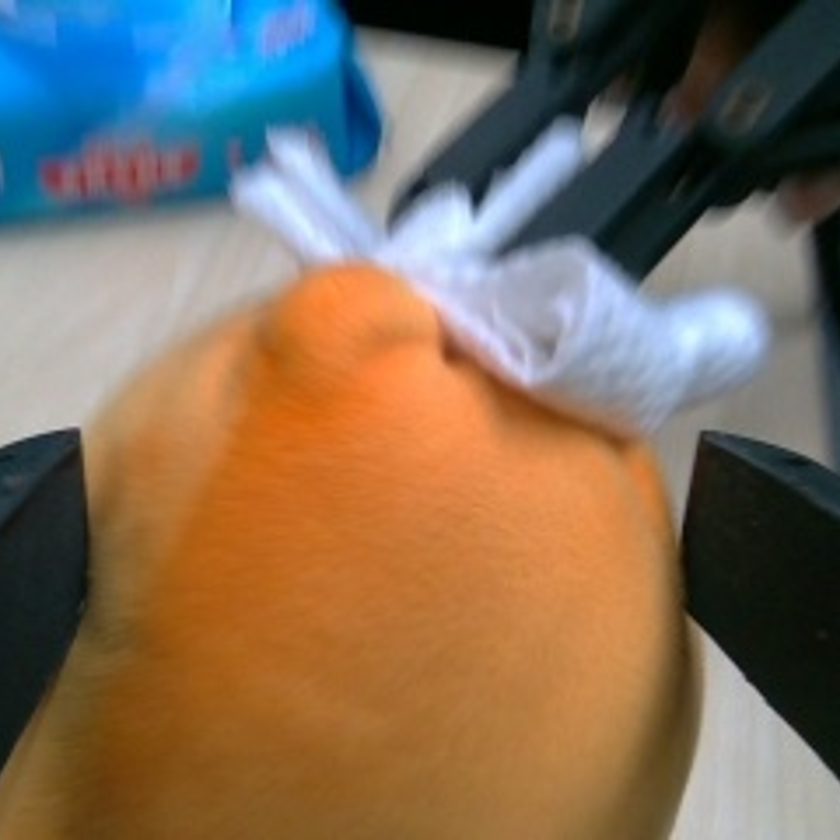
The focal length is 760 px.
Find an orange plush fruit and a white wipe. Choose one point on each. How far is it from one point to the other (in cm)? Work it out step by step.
Orange plush fruit: pixel (383, 659), depth ~ 8.9 cm
White wipe: pixel (621, 358), depth ~ 9.6 cm
Gap in the image plane ~ 4.7 cm
Depth gap = 9.6 - 8.9 = 0.7 cm
Distance = sqrt(gap in the image plane**2 + depth gap**2) = sqrt(4.7**2 + 0.7**2) = 4.8 cm
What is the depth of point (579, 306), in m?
0.091
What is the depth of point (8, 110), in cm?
26.9
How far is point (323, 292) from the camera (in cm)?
9.7
